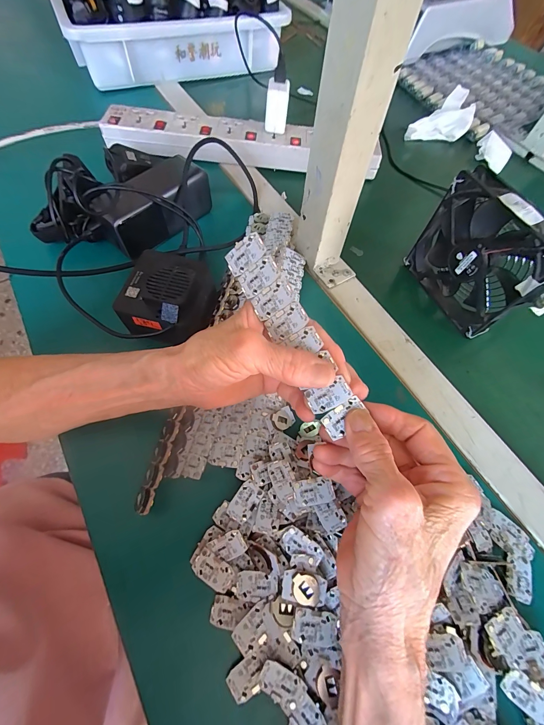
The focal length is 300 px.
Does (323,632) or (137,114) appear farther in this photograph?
(137,114)

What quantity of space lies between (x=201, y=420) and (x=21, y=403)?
132 mm

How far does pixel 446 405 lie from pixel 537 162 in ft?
1.60

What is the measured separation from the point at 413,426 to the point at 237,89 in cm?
69.5

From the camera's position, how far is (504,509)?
0.815ft

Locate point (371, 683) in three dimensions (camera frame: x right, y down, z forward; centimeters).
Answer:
(4.6, 14.8, 13.8)

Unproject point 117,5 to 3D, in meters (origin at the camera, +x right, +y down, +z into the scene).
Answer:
(-0.231, -0.533, 0.447)

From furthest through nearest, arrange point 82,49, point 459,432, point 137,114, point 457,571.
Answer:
point 82,49 > point 137,114 > point 459,432 > point 457,571

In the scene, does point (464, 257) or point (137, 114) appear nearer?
point (464, 257)

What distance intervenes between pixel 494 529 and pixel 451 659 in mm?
97

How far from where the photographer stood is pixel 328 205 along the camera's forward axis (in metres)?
0.28

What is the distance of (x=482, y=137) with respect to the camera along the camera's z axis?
0.49 metres

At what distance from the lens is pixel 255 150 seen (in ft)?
1.38

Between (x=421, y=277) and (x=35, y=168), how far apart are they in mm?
583

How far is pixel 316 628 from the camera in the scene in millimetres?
193

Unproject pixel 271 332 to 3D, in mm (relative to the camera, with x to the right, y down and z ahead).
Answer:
(0, -20, 202)

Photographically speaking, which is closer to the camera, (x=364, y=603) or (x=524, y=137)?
(x=364, y=603)

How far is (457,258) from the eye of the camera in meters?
0.30

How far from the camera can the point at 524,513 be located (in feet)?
0.83

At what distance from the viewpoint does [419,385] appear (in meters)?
0.30

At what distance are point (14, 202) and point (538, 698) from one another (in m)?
0.83

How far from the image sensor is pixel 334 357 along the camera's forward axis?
188 millimetres

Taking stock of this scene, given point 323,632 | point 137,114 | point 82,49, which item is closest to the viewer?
point 323,632
